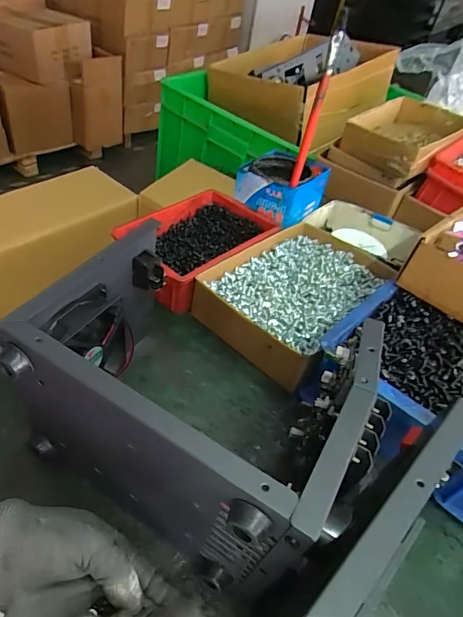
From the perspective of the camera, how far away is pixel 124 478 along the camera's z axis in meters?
0.283

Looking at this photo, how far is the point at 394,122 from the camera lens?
902 mm

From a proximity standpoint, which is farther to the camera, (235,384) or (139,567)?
(235,384)

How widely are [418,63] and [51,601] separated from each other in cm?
103.2

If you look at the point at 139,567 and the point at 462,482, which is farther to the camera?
the point at 462,482

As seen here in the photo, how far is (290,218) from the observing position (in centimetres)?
62.9

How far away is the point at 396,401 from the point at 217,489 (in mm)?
201

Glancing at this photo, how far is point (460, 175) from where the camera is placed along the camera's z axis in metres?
0.748

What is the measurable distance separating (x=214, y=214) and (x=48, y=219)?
0.384 metres

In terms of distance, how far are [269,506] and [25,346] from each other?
0.176 meters

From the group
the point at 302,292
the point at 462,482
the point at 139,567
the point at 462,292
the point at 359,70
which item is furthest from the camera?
the point at 359,70

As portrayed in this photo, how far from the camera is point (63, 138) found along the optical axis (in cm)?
242.0

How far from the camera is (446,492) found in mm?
381

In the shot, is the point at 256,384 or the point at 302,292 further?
the point at 302,292

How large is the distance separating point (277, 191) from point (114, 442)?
0.440 meters

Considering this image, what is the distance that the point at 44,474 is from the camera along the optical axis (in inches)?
12.77

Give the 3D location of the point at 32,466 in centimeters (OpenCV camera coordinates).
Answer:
(-17.5, 13.9, 32.5)

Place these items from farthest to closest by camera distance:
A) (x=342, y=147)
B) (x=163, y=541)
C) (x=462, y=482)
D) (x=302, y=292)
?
(x=342, y=147) → (x=302, y=292) → (x=462, y=482) → (x=163, y=541)

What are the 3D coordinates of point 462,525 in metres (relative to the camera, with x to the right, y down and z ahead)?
(0.200, 0.196, 0.377)

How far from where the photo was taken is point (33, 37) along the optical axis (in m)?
2.265

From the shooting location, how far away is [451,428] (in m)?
0.262

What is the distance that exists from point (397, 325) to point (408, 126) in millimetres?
583

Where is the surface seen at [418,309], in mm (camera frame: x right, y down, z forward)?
(190, 8, 478)
